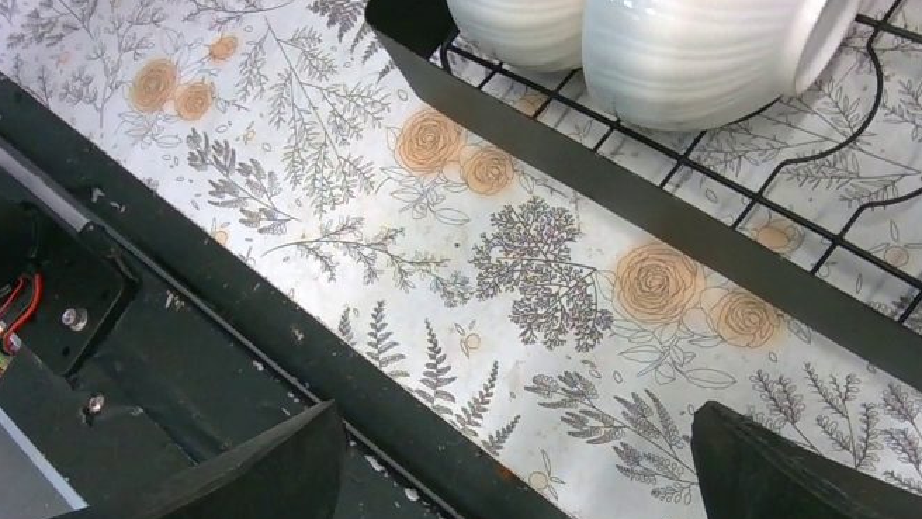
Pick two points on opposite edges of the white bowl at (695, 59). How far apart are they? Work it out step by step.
Actual size ≈ 9.0 cm
Edge pixels: (583, 63), (825, 63)
Apparent size = 825 − 583 = 242 px
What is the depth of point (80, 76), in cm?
42.2
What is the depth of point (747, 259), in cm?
21.2
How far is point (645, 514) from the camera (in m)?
0.255
